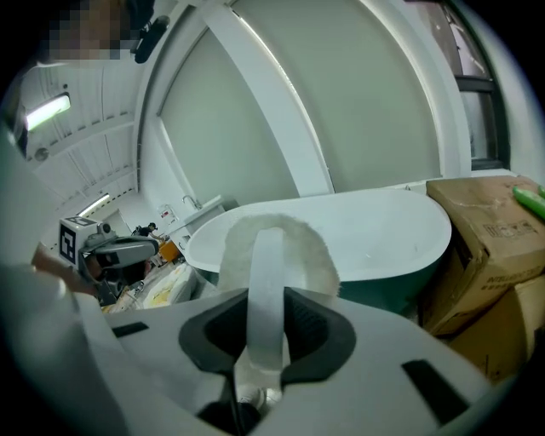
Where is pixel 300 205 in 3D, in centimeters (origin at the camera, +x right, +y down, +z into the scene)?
(17.5, -9.4, 80.0)

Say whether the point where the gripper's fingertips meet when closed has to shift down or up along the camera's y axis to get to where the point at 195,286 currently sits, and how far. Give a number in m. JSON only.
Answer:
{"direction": "down", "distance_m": 0.709}

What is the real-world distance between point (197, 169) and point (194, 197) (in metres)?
0.43

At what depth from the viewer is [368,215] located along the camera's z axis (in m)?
0.61

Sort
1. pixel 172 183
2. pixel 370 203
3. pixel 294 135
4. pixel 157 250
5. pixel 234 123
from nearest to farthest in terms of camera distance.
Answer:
pixel 157 250 < pixel 370 203 < pixel 294 135 < pixel 234 123 < pixel 172 183

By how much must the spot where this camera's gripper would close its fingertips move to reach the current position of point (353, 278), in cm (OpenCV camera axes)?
(18.0, 7.2, 12.9)

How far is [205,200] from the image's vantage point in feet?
5.28

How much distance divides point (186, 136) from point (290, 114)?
129.4cm

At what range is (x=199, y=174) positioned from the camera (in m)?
1.41

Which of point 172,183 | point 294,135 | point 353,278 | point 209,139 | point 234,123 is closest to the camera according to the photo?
point 353,278

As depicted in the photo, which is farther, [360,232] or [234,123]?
[234,123]

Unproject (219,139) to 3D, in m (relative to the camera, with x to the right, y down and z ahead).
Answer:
(-0.500, -0.765, 1.046)

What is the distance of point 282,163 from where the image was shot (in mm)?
938

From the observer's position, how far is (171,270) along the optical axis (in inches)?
83.41

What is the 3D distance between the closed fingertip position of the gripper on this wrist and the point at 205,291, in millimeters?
1468

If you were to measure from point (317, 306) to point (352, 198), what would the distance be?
72.2 centimetres

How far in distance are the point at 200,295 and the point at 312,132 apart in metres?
1.74

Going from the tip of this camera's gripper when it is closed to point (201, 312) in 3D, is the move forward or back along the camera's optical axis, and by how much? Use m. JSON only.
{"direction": "back", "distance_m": 0.044}

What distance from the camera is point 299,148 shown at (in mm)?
722

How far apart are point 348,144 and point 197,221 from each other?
125.1 centimetres

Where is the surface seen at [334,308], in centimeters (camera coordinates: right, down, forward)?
(3.8, 5.4, 6.6)

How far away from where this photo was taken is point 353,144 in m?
0.65

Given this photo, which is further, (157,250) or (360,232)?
(360,232)

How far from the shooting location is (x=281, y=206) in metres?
0.86

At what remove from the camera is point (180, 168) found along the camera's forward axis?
148.3cm

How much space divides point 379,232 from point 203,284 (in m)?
1.69

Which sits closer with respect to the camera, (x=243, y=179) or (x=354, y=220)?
(x=354, y=220)
